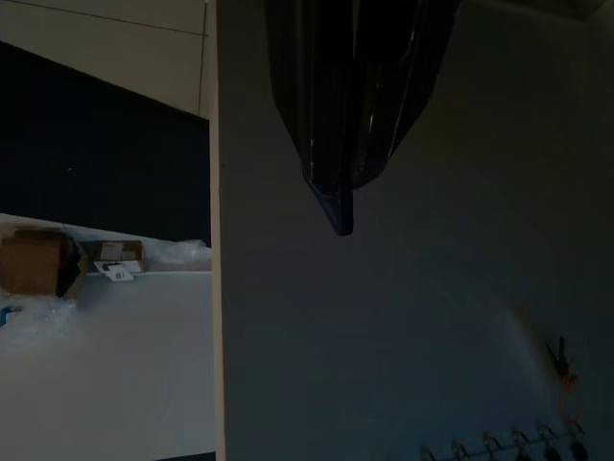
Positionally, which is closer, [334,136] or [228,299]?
[334,136]

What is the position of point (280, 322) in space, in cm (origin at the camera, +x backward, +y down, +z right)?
(-37.7, 8.6, -2.6)

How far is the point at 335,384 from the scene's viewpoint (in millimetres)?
367

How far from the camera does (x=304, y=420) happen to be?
1.117ft

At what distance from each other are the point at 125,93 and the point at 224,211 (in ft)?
2.94

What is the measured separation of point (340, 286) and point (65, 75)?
3.367 ft

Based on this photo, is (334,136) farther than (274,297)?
No

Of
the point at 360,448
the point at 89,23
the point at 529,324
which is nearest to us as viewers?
the point at 360,448

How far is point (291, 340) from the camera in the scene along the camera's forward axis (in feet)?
1.22

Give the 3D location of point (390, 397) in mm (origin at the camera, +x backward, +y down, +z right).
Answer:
(-380, 161, 83)

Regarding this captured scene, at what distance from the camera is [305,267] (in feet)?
1.36

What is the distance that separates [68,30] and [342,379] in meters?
1.03

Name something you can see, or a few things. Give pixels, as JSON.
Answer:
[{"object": "cardboard box", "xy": [33, 261]}]

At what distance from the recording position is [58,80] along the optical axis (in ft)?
3.38

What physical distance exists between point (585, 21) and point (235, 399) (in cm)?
117.7

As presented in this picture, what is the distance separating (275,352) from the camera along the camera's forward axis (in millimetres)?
361

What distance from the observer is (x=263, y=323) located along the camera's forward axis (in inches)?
14.60

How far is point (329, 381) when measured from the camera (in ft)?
1.20
